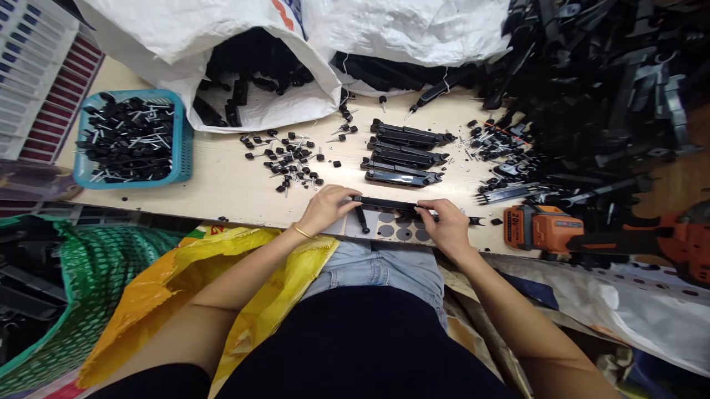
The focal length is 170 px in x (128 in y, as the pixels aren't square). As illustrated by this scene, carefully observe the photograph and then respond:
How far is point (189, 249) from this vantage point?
337 mm

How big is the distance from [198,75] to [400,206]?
478mm

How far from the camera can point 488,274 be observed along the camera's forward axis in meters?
0.253

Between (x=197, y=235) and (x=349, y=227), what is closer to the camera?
(x=349, y=227)

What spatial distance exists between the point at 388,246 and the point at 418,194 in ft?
0.639

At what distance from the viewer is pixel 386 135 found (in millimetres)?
358

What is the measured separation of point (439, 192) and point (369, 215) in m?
0.166

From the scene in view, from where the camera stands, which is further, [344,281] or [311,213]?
[344,281]

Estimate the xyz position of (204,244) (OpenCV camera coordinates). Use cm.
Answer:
(-28.6, 10.6, 33.5)

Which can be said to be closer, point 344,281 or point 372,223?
point 344,281

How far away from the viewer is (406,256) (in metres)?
0.426

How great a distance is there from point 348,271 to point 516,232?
346 mm

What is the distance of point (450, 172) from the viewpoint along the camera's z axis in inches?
15.04

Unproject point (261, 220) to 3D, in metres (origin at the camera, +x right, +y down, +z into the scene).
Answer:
(-0.194, 0.052, 0.369)

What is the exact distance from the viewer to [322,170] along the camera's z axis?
1.248 ft

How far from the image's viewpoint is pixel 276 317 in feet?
1.041

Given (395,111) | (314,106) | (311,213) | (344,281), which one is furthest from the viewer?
(395,111)

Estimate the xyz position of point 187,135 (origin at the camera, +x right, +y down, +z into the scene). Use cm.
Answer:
(-34.6, -18.4, 36.3)

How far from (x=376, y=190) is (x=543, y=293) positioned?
0.678 meters

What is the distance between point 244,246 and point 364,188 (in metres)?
0.301

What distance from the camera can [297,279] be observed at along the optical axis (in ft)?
1.148

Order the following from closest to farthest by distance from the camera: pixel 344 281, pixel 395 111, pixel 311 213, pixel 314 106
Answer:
pixel 311 213, pixel 344 281, pixel 314 106, pixel 395 111

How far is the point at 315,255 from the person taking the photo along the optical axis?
37.4 centimetres
